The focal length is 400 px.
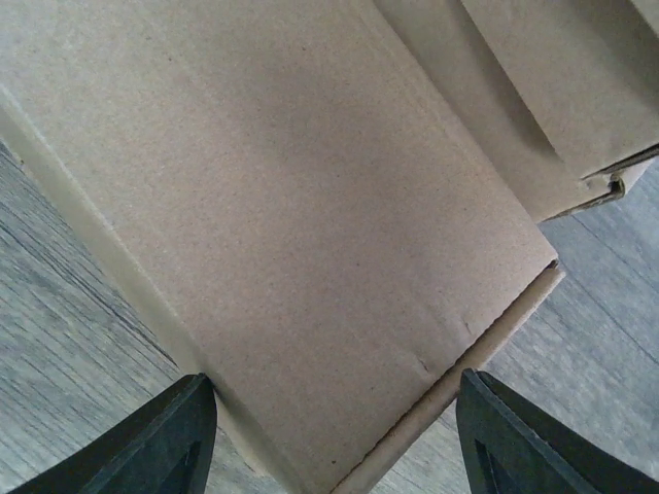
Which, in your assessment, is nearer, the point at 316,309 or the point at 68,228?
the point at 316,309

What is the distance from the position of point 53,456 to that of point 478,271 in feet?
0.41

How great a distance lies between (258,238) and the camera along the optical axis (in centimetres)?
8.1

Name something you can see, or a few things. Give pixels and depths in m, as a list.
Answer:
- table [63,391]: 0.115 m
- paper box [308,237]: 0.084 m

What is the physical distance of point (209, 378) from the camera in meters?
0.09

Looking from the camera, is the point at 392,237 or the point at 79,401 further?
the point at 79,401

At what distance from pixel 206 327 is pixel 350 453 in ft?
0.13

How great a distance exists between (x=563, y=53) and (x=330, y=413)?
9.1 cm

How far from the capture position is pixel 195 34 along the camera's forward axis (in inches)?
3.32

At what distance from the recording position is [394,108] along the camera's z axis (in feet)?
0.32

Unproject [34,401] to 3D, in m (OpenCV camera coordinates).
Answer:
(-0.084, 0.043, 0.113)

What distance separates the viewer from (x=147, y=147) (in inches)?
3.01

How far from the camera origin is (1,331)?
0.11 m

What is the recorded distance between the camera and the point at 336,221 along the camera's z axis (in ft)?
0.29

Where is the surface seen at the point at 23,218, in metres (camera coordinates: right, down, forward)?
(-0.095, -0.010, 0.122)

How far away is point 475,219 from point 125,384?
0.11 metres

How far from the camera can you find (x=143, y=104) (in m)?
0.08
